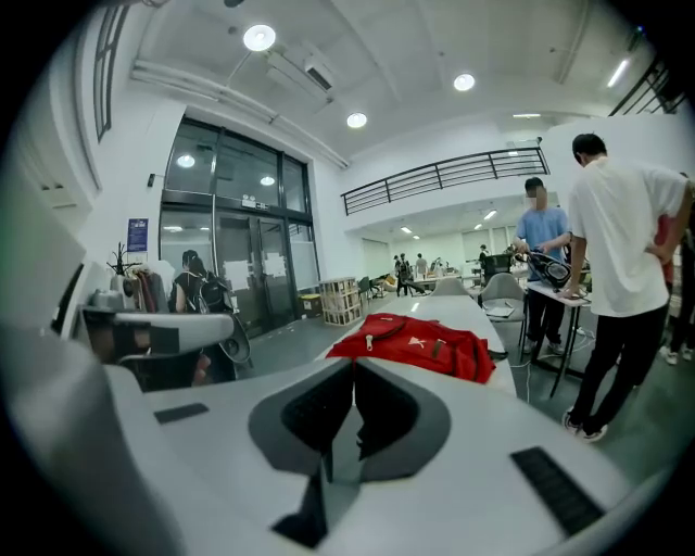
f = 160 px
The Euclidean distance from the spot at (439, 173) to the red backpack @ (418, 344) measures 16.6 feet.
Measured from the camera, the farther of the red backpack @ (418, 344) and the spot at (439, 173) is the spot at (439, 173).
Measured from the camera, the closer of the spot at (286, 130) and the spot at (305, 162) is the spot at (286, 130).
